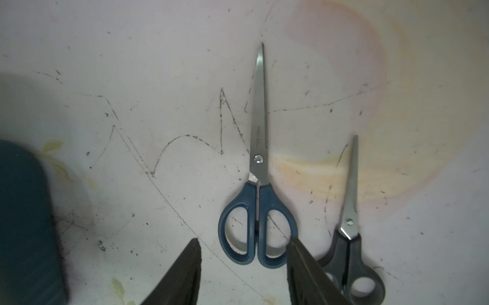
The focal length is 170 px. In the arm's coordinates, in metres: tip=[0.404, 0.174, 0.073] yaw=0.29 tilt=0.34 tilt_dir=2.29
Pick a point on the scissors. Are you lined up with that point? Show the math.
Scissors: pixel (245, 200)
Where the gripper would land: (251, 205)
Gap right in the image: about -0.005 m
Gap up in the image: about 0.004 m
Image right, in the arm's axes = (cos(yaw), sin(yaw)) = (cos(0.29), sin(0.29)) = (0.958, 0.286)
Image up, in the arm's axes = (-sin(yaw), cos(yaw)) = (-0.286, 0.958)
Move = gap right * image right + gap up * image up = -0.005 * (0.958, 0.286) + 0.004 * (-0.286, 0.958) = (-0.006, 0.002) m
Target = tip + move = (0.404, 0.174) + (-0.006, 0.002) = (0.398, 0.176) m
Distance to move = sqrt((-0.006)^2 + 0.002^2) = 0.006 m
Lined up (within 0.02 m)? 0.006 < 0.02, so yes
